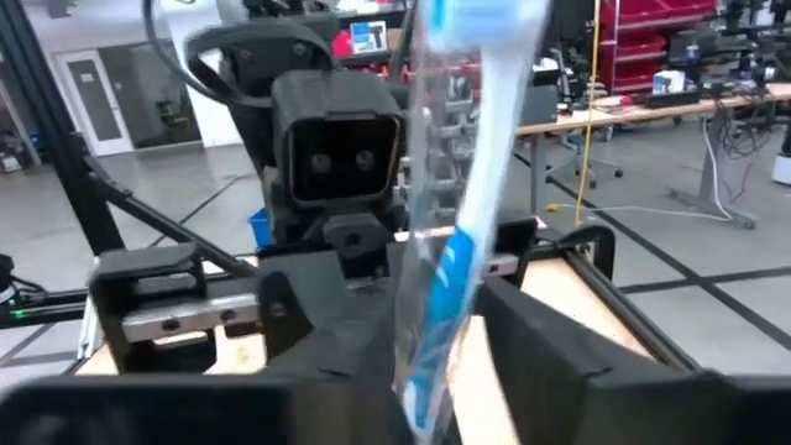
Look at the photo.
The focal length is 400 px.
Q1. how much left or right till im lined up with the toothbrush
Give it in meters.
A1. 0.005 m right.

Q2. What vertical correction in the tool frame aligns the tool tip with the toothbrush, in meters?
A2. 0.063 m up.

